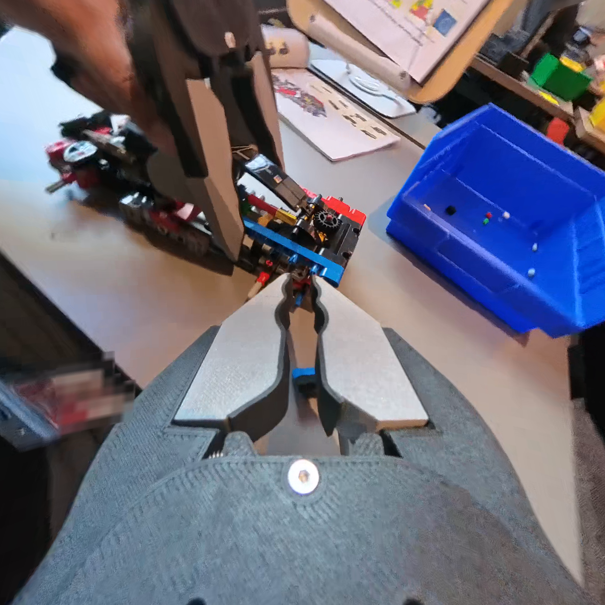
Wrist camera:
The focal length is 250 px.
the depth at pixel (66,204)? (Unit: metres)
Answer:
It's 0.195 metres away.
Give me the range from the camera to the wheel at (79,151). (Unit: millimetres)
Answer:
That's 185 millimetres.
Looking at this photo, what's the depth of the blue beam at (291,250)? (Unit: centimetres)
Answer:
Its depth is about 17.7 centimetres.
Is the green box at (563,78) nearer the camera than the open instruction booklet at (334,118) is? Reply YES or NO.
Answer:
NO
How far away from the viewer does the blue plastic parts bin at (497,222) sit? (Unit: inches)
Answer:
Somewhere near 15.7 inches.
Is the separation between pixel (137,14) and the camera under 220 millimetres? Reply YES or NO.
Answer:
YES
